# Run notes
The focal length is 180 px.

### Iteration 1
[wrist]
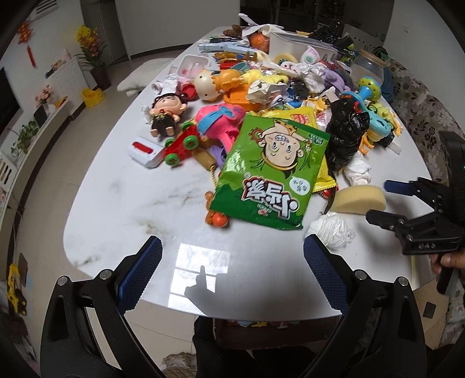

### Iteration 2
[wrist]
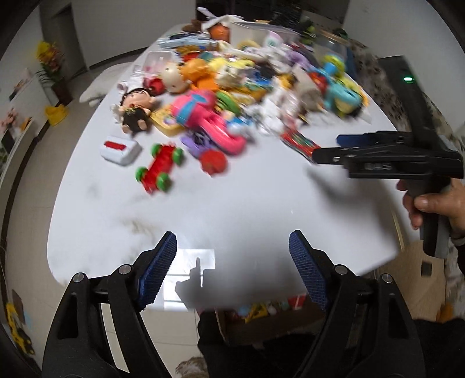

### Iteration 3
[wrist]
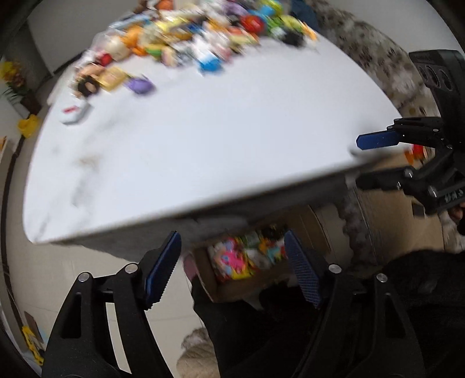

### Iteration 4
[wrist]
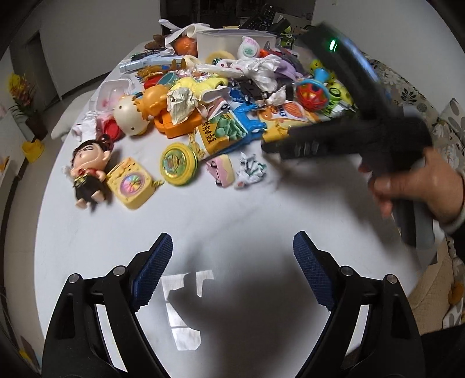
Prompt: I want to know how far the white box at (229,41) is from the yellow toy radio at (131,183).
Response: 36.9 cm

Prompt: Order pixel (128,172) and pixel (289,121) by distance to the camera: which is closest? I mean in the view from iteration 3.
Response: pixel (128,172)

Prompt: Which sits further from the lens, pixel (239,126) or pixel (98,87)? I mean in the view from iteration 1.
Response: pixel (98,87)

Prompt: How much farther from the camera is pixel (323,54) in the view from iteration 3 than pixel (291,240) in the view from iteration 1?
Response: 10.4 cm

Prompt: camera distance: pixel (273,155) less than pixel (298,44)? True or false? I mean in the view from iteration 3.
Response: true

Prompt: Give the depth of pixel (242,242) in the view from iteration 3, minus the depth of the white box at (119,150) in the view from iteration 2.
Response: 53.4 cm

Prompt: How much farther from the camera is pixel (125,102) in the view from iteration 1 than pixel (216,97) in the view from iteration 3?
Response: 145.3 cm

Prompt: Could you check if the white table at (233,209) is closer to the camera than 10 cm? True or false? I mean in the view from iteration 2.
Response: false

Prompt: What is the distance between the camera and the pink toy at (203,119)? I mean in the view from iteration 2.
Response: 21.3 cm

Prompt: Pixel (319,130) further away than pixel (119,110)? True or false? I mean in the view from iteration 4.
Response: false

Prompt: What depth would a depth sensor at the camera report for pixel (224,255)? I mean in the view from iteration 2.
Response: 17.4 cm

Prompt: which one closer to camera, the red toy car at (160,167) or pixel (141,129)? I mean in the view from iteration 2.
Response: the red toy car at (160,167)

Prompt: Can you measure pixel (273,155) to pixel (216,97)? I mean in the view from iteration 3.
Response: 10.8 cm

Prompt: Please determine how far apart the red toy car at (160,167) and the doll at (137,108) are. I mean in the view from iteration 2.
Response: 11.2 cm

